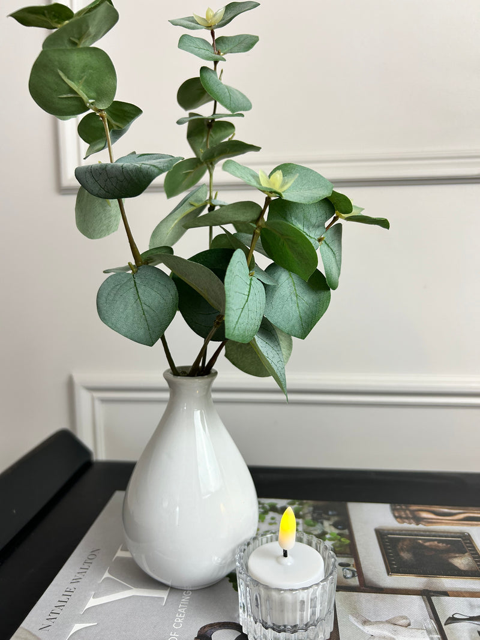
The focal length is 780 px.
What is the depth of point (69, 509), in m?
0.596
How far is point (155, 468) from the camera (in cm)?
46.8
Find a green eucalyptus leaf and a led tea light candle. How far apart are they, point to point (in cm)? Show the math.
Green eucalyptus leaf: at (123, 174), depth ≈ 38.7 cm
Led tea light candle: at (286, 559), depth ≈ 44.5 cm
Difference across the image ≈ 22.5 cm
Depth difference = 44.5 - 38.7 = 5.8 cm
Total distance = √(difference across the image² + depth difference²) = √(22.5² + 5.8²) = 23.2 cm
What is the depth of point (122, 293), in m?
0.413
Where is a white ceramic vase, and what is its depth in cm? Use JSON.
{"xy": [190, 493], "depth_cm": 45.9}
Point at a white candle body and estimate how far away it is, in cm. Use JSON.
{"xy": [285, 579], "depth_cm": 43.1}
